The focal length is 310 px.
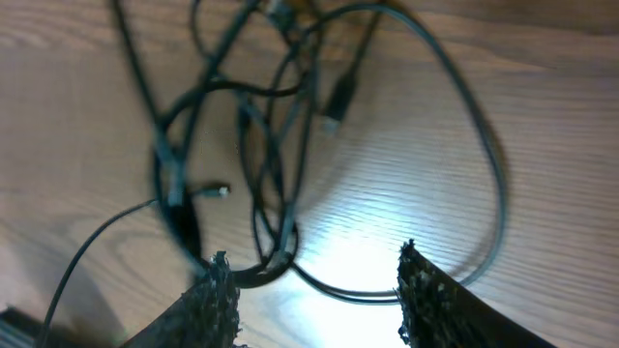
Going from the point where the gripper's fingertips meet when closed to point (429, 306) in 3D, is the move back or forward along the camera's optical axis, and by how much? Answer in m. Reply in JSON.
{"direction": "back", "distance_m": 0.025}

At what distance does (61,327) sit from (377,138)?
19.82 inches

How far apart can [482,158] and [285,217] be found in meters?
0.154

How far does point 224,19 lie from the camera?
0.828 feet

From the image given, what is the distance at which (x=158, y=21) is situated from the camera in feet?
0.907

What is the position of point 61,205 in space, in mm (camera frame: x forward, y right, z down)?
(379, -299, 40)

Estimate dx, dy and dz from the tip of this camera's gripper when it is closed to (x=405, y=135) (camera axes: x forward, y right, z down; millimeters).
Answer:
(124, 69, -60)

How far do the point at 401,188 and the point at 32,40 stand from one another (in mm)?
418

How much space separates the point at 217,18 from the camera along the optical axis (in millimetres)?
255

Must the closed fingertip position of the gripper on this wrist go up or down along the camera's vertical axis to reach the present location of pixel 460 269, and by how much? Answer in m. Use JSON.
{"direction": "down", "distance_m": 0.034}

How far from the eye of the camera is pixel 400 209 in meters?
0.229

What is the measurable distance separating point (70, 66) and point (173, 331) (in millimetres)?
376

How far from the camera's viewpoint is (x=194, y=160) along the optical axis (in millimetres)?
290

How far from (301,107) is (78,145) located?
271mm

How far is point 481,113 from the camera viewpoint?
0.199 m

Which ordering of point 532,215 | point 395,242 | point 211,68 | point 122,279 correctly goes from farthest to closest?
1. point 122,279
2. point 211,68
3. point 395,242
4. point 532,215

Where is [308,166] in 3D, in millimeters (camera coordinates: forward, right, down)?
(250, 1, -5)

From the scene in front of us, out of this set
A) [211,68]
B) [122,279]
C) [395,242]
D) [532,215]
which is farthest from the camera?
[122,279]

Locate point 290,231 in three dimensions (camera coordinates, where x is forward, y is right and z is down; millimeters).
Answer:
(267, -14, 50)

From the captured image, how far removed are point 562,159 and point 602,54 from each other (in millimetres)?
60

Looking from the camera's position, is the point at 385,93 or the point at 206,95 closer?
the point at 385,93

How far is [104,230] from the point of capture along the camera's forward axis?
0.358m

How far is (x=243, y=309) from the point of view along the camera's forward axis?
0.303 m

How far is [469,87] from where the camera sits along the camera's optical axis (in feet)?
0.651

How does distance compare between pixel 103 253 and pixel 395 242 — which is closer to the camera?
pixel 395 242

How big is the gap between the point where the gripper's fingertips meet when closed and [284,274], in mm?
192
